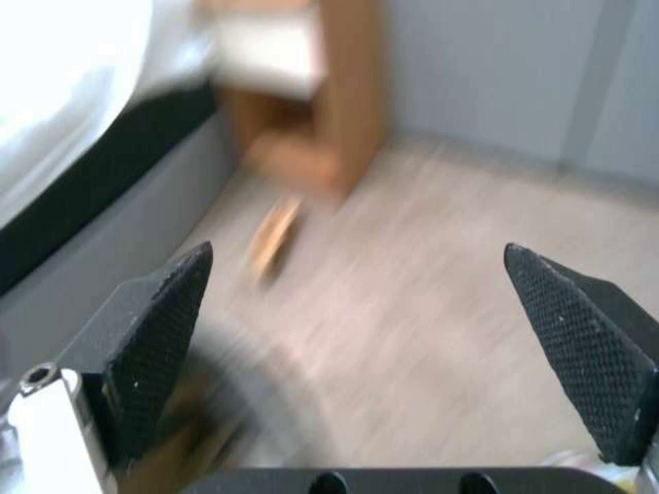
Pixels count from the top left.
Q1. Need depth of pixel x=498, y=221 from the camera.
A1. ~0.787 meters

